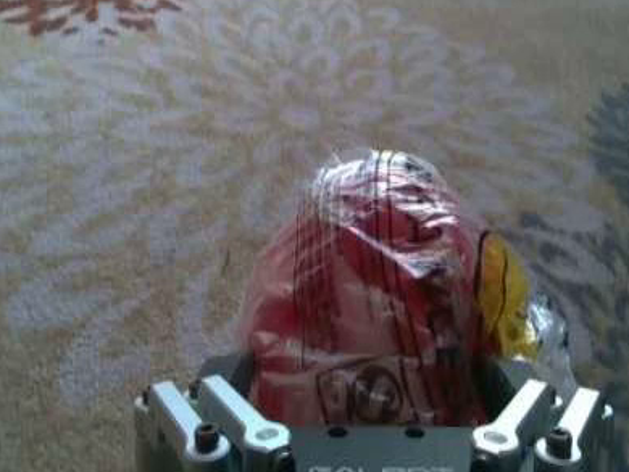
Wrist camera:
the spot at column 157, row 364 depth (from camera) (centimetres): 30
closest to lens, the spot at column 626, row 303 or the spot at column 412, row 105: spot at column 626, row 303
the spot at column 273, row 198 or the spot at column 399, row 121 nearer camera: spot at column 273, row 198
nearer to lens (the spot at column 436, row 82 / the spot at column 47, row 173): spot at column 47, row 173
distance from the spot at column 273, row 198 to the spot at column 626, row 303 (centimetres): 26
